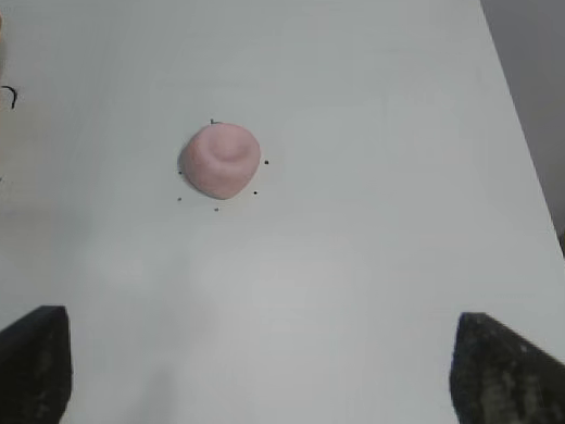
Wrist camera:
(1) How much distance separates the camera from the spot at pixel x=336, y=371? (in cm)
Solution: 39.7
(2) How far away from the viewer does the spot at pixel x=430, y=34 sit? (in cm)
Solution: 53.2
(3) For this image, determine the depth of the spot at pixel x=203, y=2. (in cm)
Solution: 55.0
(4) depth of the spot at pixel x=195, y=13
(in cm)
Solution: 54.3
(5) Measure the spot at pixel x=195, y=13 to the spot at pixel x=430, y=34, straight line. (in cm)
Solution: 22.7
